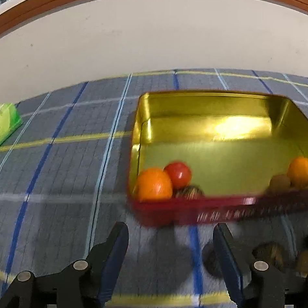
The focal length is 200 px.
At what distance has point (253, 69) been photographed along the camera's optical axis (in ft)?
1.844

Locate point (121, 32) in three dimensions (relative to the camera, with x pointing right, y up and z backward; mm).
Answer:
(-98, 346, -483)

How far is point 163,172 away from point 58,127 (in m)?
0.236

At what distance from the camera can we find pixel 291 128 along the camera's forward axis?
0.847 feet

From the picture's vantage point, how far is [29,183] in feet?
0.789

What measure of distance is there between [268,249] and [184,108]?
22.0cm

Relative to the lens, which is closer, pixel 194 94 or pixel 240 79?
pixel 194 94

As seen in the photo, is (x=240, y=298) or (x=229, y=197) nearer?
(x=240, y=298)

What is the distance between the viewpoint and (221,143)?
0.258 m

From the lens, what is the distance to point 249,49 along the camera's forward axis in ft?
1.692

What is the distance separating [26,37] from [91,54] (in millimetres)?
235

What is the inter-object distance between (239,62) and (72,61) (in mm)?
515

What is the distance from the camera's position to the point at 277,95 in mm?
258

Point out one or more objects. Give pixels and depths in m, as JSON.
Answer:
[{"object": "gold tin tray", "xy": [218, 107], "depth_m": 0.286}, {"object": "red tomato", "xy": [178, 174], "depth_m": 0.197}]

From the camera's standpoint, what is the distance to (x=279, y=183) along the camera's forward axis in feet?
0.606

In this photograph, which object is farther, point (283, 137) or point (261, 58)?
point (261, 58)

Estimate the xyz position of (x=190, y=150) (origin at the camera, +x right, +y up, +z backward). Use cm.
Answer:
(4.6, 0.5, -25.4)

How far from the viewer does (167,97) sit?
27.7cm
